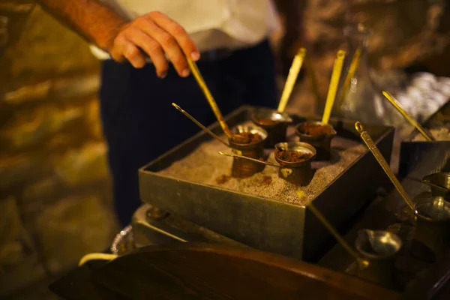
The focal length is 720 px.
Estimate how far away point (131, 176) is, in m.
1.78
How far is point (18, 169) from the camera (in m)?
2.23
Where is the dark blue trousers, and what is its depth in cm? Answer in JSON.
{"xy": [161, 121], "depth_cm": 171.3}
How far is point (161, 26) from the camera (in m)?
1.26
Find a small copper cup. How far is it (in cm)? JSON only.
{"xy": [378, 256], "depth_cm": 97.9}
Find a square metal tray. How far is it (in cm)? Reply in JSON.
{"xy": [265, 211], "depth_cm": 108.1}
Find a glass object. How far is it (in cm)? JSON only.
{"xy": [361, 84], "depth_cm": 155.9}
